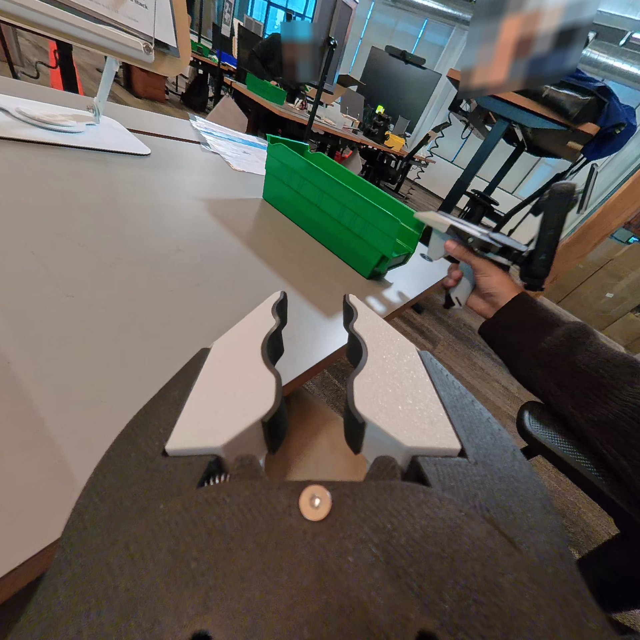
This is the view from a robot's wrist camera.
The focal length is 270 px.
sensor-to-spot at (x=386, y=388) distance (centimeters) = 8
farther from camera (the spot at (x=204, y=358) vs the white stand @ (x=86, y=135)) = white stand @ (x=86, y=135)
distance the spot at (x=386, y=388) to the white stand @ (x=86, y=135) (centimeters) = 60
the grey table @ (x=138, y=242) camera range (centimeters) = 29
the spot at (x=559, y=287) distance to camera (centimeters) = 353
